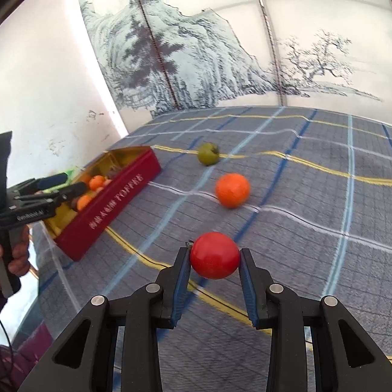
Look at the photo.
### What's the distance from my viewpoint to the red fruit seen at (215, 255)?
~0.102 metres

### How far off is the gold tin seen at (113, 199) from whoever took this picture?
~0.274 metres

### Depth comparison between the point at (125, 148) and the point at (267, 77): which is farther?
the point at (267, 77)

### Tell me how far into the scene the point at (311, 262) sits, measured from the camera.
~0.134 metres

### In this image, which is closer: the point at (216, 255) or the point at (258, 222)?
the point at (216, 255)

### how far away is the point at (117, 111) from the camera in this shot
~1.077 metres

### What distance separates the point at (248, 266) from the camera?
~0.090 metres

